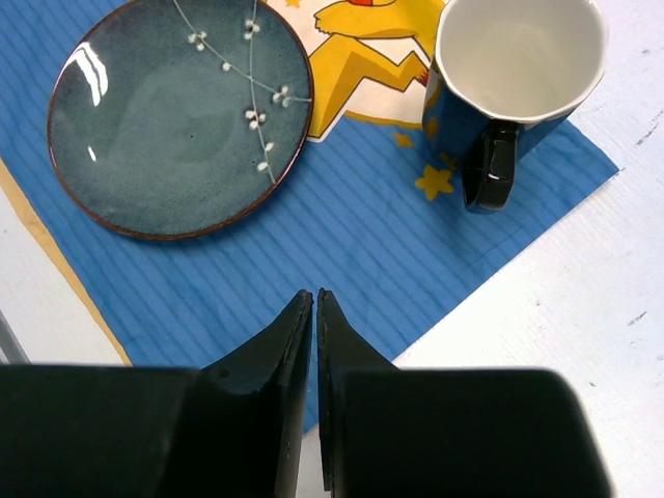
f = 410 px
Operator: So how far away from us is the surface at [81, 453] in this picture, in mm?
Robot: 29 mm.
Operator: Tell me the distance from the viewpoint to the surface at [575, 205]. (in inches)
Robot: Roughly 11.3 in from the viewpoint.
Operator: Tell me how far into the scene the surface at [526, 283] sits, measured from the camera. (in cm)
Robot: 28.5 cm, roughly.
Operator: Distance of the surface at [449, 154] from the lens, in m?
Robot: Depth: 0.270 m.
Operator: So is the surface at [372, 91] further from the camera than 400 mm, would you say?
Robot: Nope.
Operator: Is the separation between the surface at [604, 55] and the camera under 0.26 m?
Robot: Yep.
